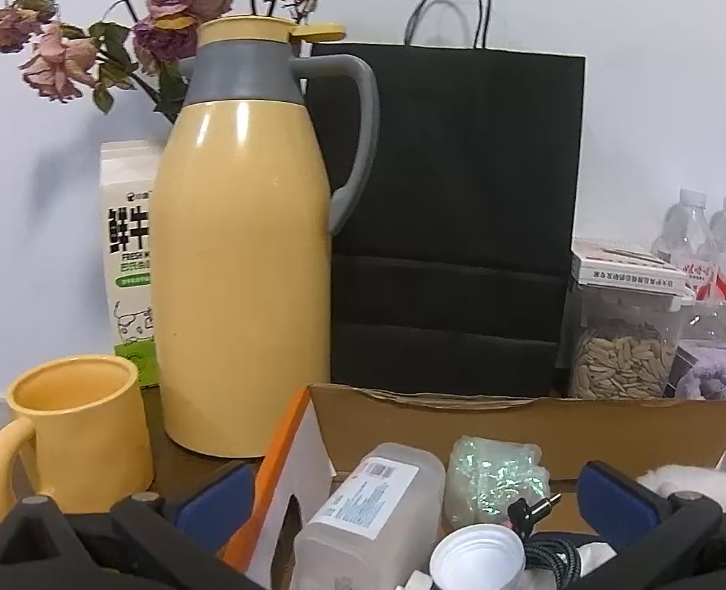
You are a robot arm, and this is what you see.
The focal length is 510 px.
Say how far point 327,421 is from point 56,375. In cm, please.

~20.0 cm

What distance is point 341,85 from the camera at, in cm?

Somewhere near 44.4 cm.

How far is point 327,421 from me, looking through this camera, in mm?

Around 316 mm.

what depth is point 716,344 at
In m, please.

Roughly 0.461 m.

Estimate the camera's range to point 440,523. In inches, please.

9.9 in, roughly.

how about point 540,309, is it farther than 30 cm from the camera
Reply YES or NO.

YES

